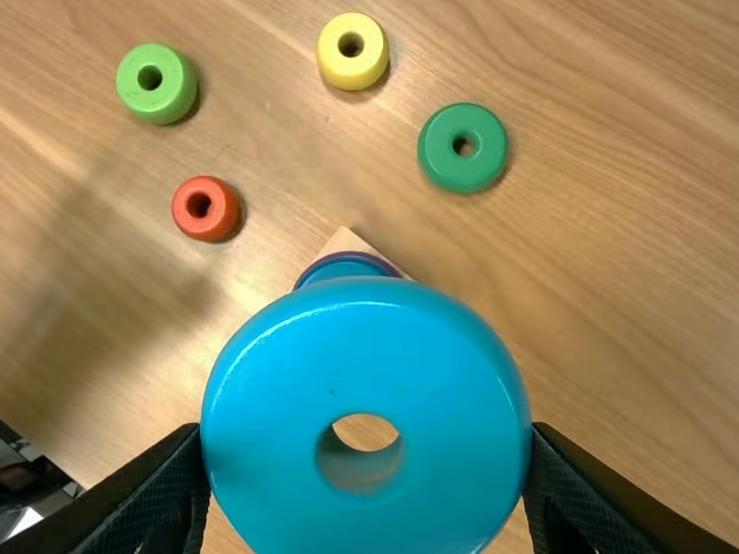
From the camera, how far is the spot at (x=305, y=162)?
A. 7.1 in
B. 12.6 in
B. 12.6 in
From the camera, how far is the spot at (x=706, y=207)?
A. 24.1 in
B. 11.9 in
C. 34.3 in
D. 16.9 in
B. 11.9 in
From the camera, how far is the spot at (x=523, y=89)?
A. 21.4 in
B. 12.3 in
B. 12.3 in
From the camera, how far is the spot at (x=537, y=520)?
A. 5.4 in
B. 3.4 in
B. 3.4 in
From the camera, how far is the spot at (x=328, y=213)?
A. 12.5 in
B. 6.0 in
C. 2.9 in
A. 12.5 in
